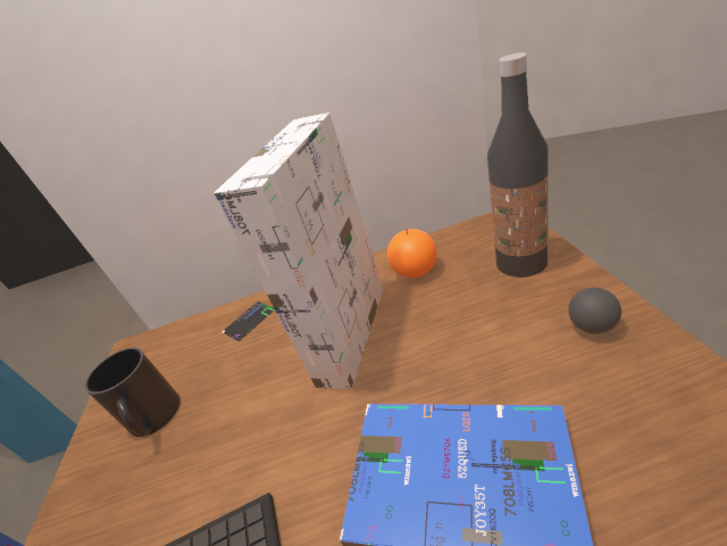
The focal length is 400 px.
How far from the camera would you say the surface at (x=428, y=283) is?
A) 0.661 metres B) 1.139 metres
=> A
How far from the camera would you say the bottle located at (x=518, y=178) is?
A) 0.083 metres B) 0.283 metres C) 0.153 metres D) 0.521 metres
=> D
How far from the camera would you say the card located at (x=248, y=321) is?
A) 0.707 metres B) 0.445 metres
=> A
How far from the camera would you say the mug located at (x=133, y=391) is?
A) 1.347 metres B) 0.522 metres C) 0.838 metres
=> B
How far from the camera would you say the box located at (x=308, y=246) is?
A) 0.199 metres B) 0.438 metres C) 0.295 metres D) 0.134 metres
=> B
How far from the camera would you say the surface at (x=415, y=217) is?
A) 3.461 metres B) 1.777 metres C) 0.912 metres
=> C
